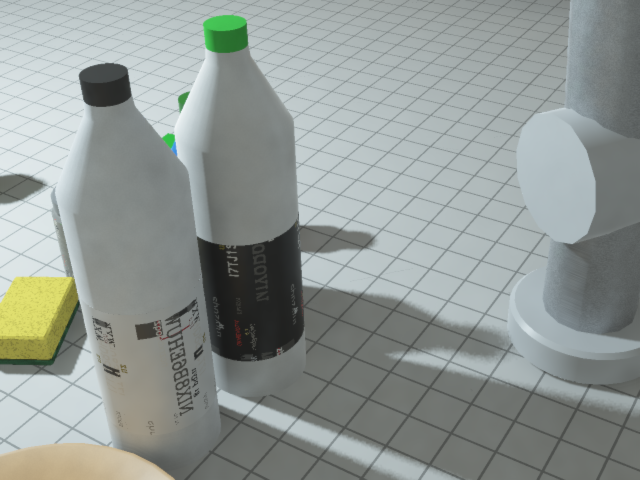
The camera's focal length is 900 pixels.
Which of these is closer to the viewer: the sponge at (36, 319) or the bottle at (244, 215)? Checking the sponge at (36, 319) against the bottle at (244, 215), the one with less depth is the bottle.
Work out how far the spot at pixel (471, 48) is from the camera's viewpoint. In this image, the depth of the spot at pixel (471, 48) is roughly 136.2 cm.
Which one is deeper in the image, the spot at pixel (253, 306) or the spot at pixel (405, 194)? In this photo, of the spot at pixel (405, 194) and the spot at pixel (253, 306), the more distant one is the spot at pixel (405, 194).
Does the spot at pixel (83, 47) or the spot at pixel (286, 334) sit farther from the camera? From the camera's viewpoint, the farther of the spot at pixel (83, 47) and the spot at pixel (286, 334) is the spot at pixel (83, 47).
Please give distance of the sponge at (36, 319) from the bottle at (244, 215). In the real scene, the sponge at (36, 319) and the bottle at (244, 215) are separated by 25.9 cm, point to point.
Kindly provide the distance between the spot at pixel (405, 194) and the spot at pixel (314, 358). The distance from the spot at pixel (405, 194) to the spot at pixel (314, 358) is 29.1 cm.
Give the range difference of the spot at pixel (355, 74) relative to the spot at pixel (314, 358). Depth-wise, the spot at pixel (355, 74) exceeds the spot at pixel (314, 358) by 49.8 cm.
